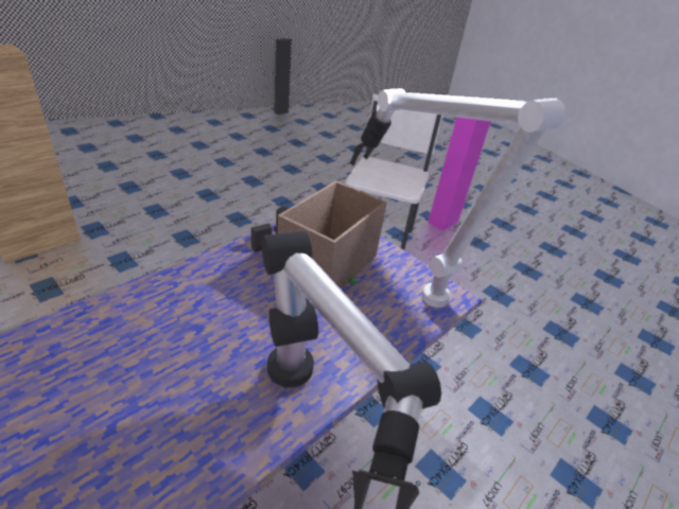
Query: How far off is the box @ (258, 234) from whoever took this picture? Roughly is fine.
Result: Depth: 144cm.
Query: is pixel (435, 304) nearer to camera compared to pixel (32, 370)
Result: nope
Query: Depth reading at pixel (143, 352)? Roughly is fine.
Result: It's 110cm away.
Query: Are the camera and pixel (281, 358) separated by more than 180cm?
Result: nope
